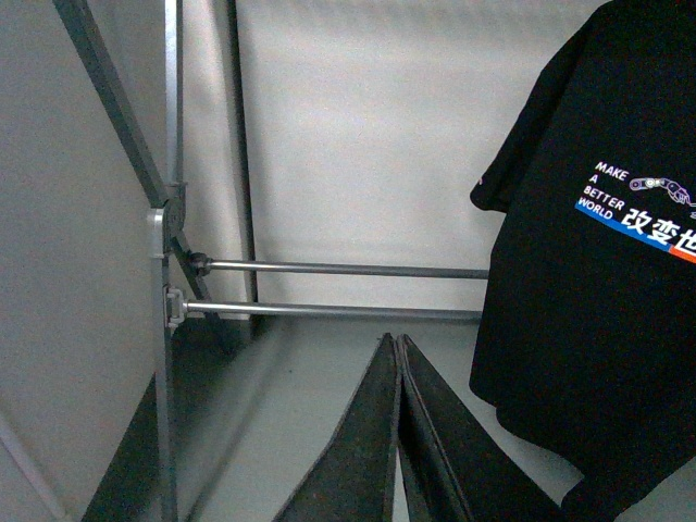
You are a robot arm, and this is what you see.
In this image, the depth of the spot at pixel (176, 506) is roughly 100.2 cm.
Between the spot at pixel (404, 393) and the spot at pixel (25, 479), the more distant from the lens is the spot at pixel (25, 479).
Measured from the camera, the spot at pixel (123, 131) sits behind the spot at pixel (462, 415) by 61.0 cm.
As for the spot at pixel (486, 319) and the spot at pixel (214, 91), the farther away is the spot at pixel (214, 91).
A straight line from the spot at pixel (25, 479) to the spot at pixel (404, 393) would be 91.0 cm long.
